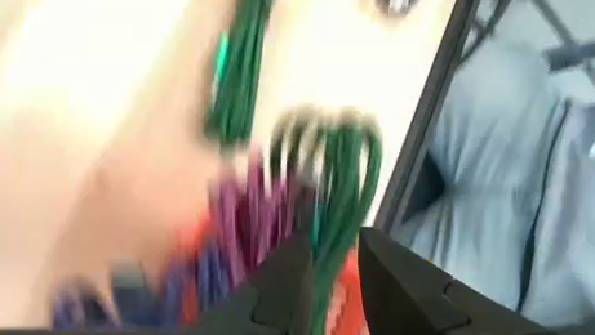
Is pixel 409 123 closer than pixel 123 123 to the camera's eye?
No

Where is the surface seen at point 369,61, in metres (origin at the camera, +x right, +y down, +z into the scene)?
(0.044, -0.065, 0.256)

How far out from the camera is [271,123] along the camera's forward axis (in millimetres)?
222

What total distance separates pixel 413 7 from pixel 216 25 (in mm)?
137

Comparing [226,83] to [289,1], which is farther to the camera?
[289,1]

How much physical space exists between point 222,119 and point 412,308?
0.150 metres

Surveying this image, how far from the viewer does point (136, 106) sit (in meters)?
0.185

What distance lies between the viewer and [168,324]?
0.465 feet

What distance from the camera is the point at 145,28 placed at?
0.185 m

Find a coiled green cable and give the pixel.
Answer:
(334, 166)

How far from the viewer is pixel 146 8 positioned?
18.5 centimetres

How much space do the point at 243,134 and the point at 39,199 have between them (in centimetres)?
9.3

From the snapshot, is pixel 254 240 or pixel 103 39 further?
pixel 103 39

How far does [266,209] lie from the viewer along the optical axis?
0.512 ft

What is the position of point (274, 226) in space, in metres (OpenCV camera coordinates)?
(-0.009, 0.022, 0.154)

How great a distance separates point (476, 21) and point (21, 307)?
1.036 feet

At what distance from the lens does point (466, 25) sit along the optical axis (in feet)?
0.958

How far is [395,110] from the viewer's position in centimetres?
27.0
